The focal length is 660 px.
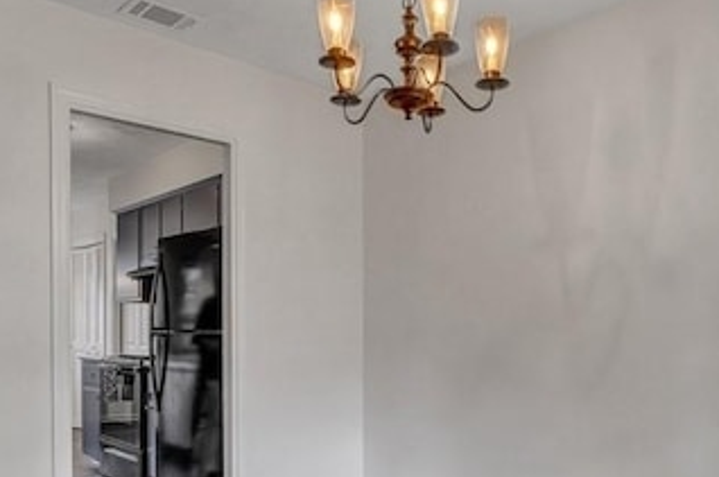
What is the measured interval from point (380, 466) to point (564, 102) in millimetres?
2322

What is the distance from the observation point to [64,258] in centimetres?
305

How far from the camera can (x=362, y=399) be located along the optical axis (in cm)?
409

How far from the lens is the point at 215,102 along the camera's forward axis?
3.67 metres

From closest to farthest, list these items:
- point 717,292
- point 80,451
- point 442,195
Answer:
point 717,292 < point 442,195 < point 80,451

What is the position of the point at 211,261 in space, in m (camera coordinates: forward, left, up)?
(3.89, 0.84, -0.15)

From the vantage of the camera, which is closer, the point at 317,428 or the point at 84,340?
the point at 317,428

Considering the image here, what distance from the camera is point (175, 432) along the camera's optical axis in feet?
13.7

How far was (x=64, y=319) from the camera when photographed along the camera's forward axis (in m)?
3.02

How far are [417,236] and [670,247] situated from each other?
1490 mm

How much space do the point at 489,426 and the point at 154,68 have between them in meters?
2.45

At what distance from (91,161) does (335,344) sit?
2.96 metres

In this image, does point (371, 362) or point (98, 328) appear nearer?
point (371, 362)

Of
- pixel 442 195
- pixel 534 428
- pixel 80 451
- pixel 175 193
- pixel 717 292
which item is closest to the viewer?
pixel 717 292

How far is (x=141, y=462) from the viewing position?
4.90 m

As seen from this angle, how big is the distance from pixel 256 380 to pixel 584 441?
5.84ft

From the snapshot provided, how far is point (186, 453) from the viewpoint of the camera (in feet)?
13.2

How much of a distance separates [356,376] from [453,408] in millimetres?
775

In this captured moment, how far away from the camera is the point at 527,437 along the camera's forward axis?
314 centimetres

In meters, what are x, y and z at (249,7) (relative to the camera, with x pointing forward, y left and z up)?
(3.21, 0.48, 1.01)

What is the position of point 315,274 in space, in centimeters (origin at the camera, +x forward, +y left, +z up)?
(398, 25, -23)

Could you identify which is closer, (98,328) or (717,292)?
(717,292)

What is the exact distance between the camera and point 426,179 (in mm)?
3834
